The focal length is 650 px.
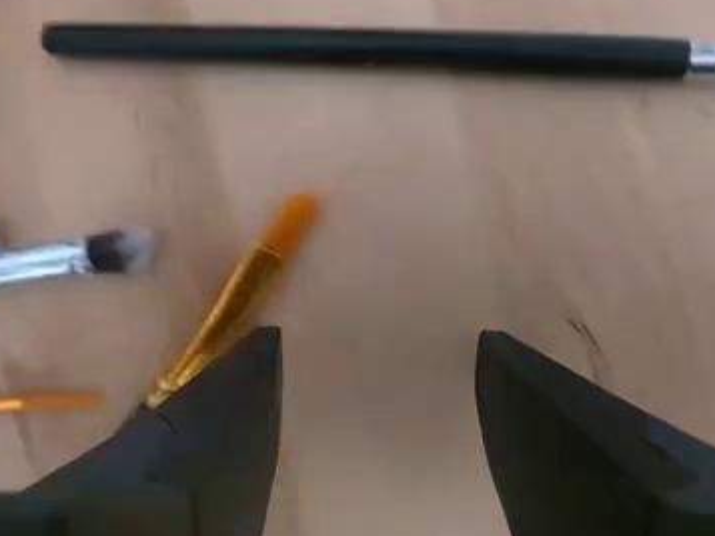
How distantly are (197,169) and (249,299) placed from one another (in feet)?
0.081

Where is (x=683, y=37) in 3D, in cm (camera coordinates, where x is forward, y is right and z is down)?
(10.5, 5.2, -3.7)

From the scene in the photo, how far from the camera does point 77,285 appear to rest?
0.388 ft

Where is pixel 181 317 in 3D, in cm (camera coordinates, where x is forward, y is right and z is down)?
(11.7, -3.2, 0.9)

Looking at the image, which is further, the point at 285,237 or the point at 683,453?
the point at 285,237

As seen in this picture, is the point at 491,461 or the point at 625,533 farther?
the point at 491,461

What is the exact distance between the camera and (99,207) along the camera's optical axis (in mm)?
116

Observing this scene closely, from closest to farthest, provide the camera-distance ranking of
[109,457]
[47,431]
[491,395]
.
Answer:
[109,457], [491,395], [47,431]

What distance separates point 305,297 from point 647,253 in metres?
0.058

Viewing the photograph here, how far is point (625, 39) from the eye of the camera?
104 millimetres

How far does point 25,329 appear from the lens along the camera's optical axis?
120 millimetres

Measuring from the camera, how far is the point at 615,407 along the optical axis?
0.079 m

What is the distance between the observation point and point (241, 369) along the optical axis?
86 mm

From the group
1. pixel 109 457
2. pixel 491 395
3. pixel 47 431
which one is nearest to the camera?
pixel 109 457

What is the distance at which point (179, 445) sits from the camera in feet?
0.216

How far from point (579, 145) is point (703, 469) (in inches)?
2.31

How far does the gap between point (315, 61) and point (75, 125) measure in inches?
1.79

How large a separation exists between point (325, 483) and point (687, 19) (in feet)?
0.324

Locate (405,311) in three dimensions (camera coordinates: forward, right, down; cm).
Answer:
(11.4, 0.8, 0.7)

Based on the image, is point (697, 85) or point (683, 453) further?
point (697, 85)

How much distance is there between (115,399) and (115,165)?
1.72 inches

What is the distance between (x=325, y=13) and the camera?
10.9 centimetres

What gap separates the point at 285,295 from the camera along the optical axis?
11.5 cm
